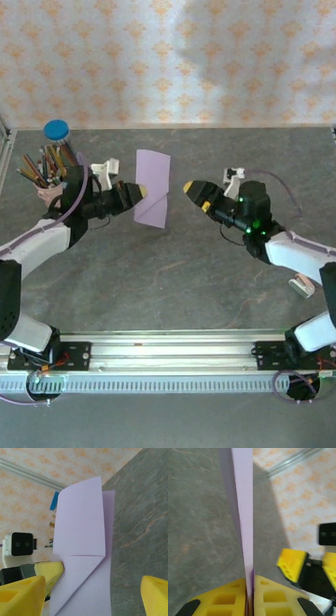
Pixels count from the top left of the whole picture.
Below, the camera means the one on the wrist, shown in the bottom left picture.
range to the paper seen at (81, 525) from gripper tips = 11cm
